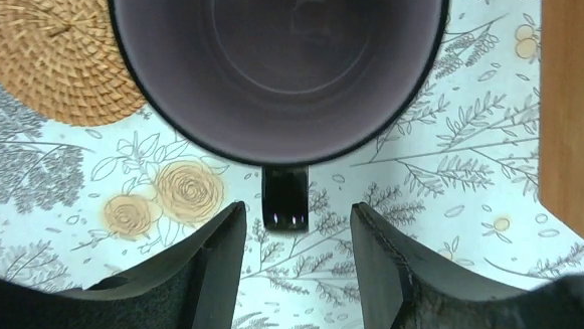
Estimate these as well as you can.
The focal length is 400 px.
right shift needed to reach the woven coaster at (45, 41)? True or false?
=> false
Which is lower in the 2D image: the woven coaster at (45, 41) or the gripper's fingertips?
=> The gripper's fingertips are lower in the 2D image.
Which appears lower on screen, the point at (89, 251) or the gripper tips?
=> In the 2D image, the point at (89, 251) appears lower than the gripper tips.
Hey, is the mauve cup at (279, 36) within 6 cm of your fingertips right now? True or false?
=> false
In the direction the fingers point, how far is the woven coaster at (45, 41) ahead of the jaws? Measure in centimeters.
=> 8 cm in the pointing direction.
